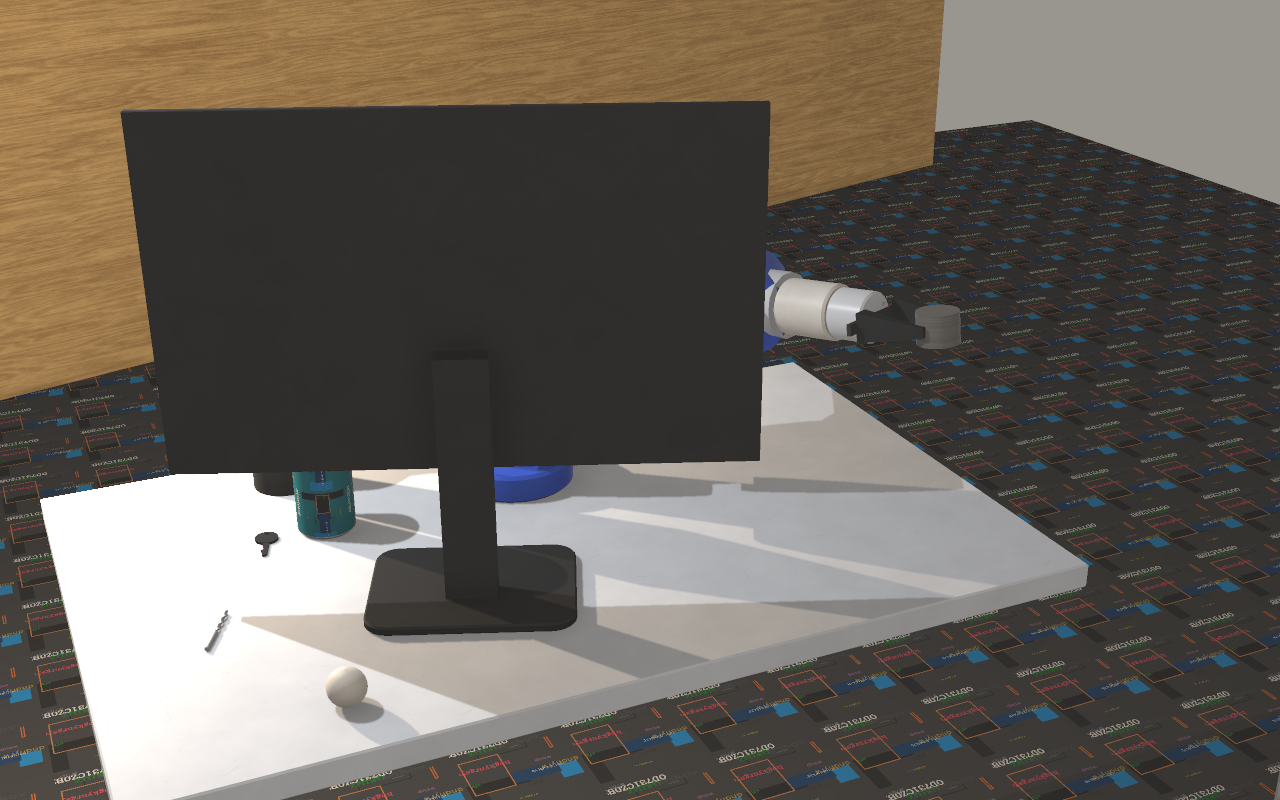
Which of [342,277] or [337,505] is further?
[337,505]

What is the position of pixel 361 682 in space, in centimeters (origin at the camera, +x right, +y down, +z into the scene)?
(-26.1, 26.5, 147.6)

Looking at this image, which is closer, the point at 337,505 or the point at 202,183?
the point at 202,183

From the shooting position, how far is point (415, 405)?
1.59m

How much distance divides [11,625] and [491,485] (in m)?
2.21

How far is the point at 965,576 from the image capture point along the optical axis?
1.71 metres

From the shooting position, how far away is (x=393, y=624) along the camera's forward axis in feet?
5.27

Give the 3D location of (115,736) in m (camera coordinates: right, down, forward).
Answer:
(-0.482, 0.309, 1.448)

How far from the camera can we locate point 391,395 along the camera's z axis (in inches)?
62.42

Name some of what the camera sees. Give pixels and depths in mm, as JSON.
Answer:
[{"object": "monitor", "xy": [455, 309], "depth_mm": 1552}, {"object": "cylinder", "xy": [939, 326], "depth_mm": 1797}]

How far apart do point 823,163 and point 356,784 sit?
4106 mm

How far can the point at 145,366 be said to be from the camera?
4762mm

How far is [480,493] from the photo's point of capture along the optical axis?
5.264 feet

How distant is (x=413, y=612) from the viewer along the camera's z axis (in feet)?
5.34

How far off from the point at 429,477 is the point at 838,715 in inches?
55.93

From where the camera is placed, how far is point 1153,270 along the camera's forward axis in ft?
18.23

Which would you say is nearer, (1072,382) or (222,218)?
(222,218)

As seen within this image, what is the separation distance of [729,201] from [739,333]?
137 millimetres
